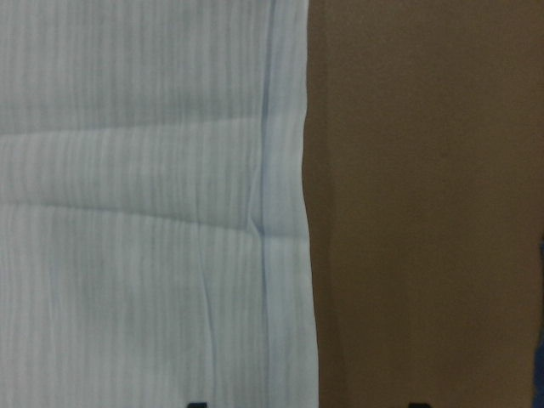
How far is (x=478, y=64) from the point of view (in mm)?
151

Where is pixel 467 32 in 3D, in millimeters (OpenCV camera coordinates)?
(75, -65, 151)

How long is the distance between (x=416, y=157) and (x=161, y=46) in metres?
0.107

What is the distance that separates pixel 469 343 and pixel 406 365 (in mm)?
26

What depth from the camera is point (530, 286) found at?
0.151 m

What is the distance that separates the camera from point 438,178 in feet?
0.496

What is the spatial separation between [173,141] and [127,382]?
0.312 ft

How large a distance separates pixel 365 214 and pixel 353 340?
4.9cm

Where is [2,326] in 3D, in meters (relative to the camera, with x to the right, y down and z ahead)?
(-0.106, 0.049, 0.153)

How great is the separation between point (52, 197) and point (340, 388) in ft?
0.439

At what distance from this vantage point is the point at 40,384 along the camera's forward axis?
0.500 feet

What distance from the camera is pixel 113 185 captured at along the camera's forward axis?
0.151 meters

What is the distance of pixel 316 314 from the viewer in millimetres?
152

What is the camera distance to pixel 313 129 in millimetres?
152

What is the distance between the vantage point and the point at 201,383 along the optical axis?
0.496 feet

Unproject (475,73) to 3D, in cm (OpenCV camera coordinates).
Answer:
(7.8, -5.0, 15.1)

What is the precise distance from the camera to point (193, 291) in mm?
151

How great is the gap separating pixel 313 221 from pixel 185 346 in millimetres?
69
